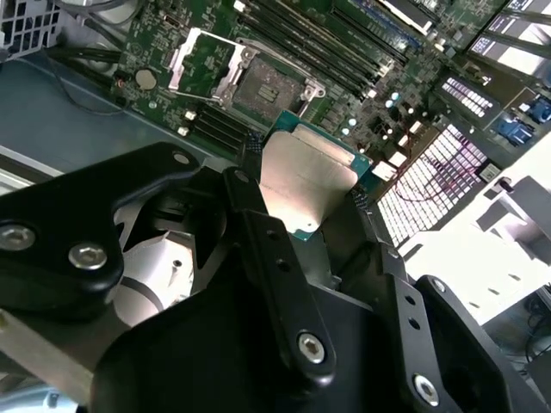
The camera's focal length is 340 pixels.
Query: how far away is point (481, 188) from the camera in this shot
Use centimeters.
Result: 24.6 centimeters.
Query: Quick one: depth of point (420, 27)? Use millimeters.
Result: 254 millimeters.
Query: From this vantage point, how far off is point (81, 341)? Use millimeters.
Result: 60 millimeters.
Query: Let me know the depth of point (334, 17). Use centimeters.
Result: 31.3 centimeters.
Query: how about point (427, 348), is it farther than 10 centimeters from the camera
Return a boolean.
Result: False
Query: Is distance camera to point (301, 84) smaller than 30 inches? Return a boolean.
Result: True
